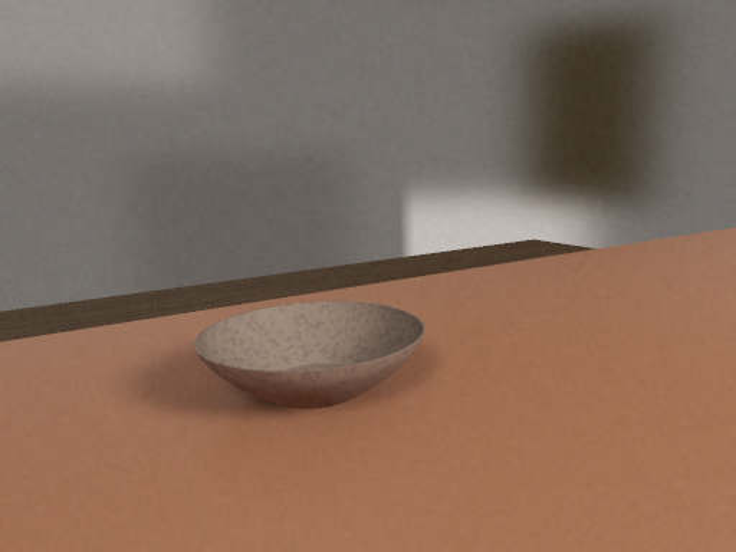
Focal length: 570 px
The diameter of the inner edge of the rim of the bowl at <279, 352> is 5in.
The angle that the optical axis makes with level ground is 12°.
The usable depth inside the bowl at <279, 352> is 1in.
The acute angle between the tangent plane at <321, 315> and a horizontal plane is 54°.
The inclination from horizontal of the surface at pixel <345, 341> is 39°.
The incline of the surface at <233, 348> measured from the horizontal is 45°.
